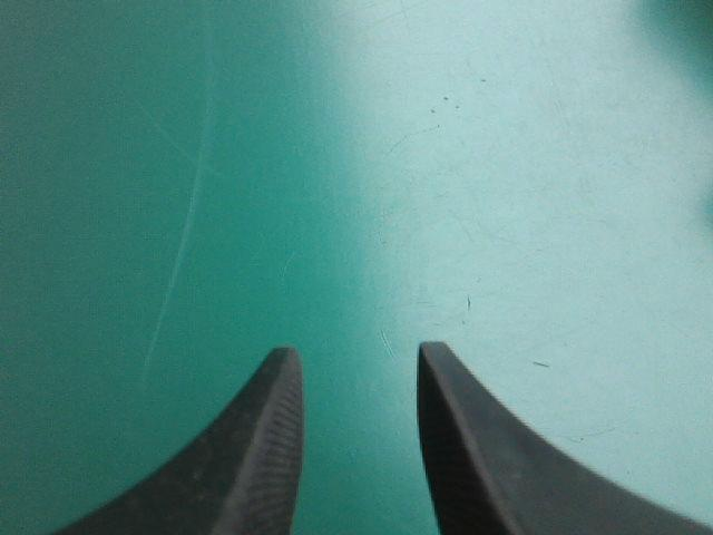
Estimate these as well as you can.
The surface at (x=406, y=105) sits 38.1 cm from the camera.
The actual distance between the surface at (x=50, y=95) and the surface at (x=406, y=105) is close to 26.2 cm.
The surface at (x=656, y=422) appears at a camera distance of 28.7 cm.
